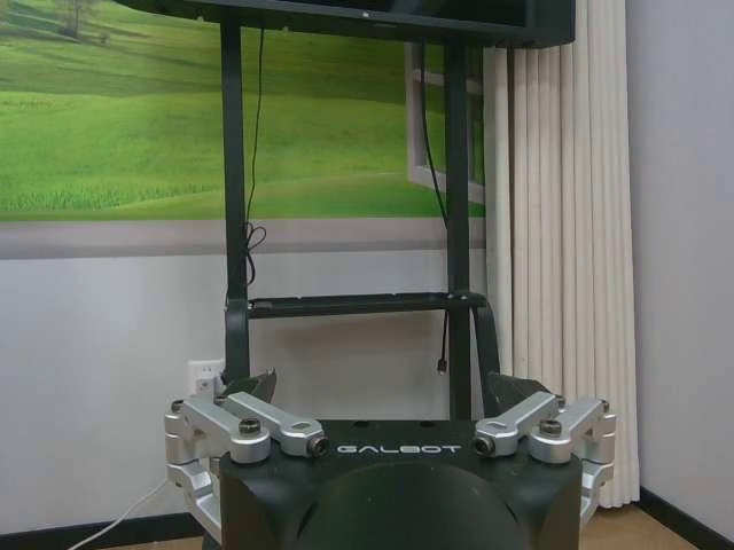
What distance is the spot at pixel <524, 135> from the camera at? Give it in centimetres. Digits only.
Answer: 84.7
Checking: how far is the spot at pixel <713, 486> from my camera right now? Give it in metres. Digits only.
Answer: 0.768
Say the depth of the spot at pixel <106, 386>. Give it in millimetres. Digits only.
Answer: 809
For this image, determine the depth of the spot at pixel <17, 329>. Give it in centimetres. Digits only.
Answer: 77.8
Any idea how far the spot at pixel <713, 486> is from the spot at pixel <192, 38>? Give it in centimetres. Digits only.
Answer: 139.0
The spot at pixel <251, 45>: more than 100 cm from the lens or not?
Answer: No.
